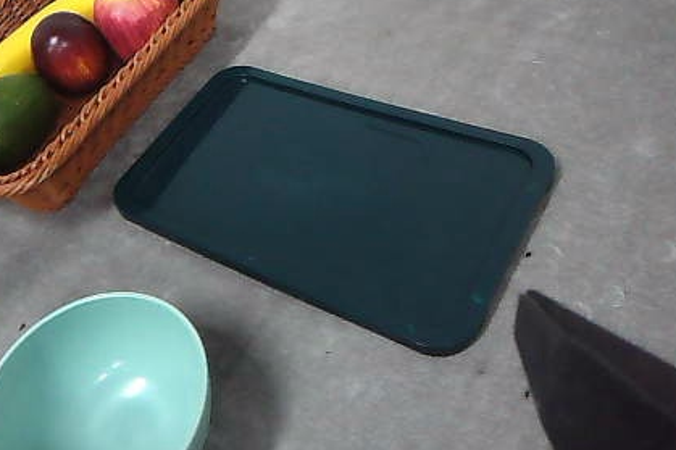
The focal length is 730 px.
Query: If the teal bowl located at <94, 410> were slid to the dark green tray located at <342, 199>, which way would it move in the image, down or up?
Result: up
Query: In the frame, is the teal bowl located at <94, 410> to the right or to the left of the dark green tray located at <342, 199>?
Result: left
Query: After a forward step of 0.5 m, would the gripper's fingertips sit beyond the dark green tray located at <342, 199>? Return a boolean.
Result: true
